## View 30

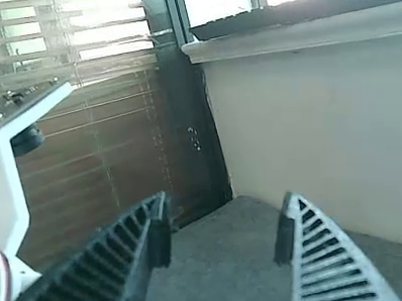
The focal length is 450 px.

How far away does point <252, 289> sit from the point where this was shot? 53.0 cm.
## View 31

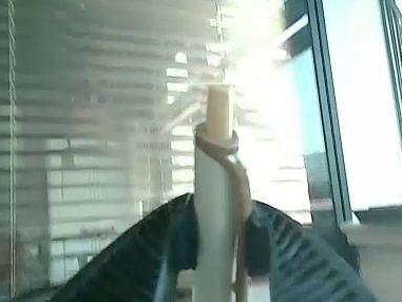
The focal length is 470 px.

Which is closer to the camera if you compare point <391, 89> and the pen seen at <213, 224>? The pen seen at <213, 224>.
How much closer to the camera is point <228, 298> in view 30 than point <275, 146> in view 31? 22.7 cm.
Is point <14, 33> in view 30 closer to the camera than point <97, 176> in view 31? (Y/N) Y.
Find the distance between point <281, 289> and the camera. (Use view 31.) 9.3 cm.
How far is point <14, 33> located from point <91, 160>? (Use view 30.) 19.6 cm.
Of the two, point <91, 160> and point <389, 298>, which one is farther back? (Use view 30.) Point <91, 160>.
